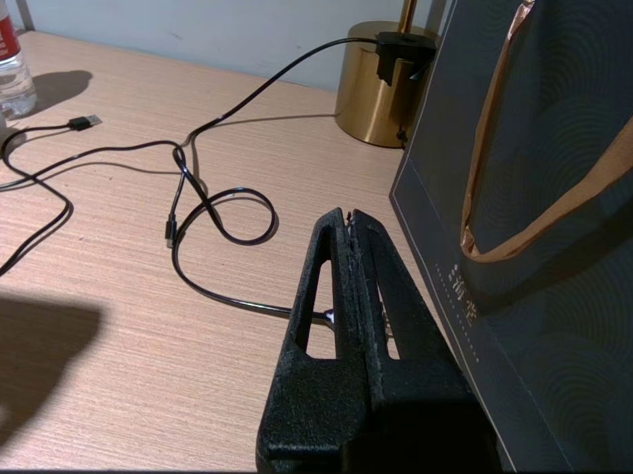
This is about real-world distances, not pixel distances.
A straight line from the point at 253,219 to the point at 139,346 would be 0.155 meters long.
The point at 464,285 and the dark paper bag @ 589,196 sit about 0.167 meters from each other.
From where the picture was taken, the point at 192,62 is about 0.614 meters away.
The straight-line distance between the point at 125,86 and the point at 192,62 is 0.112 meters.
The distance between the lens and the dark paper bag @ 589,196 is 0.174 meters.
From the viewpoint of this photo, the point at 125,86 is 0.542 meters away.
